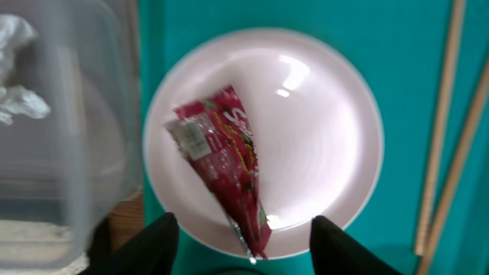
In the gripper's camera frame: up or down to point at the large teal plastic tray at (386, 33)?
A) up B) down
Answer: A
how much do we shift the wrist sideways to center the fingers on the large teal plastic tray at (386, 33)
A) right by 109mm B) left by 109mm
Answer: A
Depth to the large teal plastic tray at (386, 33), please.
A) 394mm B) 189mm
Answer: B
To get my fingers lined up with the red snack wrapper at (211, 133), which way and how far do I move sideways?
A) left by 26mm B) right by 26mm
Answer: A
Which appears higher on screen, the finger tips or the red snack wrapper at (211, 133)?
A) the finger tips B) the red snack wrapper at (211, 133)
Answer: B
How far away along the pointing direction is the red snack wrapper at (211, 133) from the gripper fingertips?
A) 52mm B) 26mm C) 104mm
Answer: C
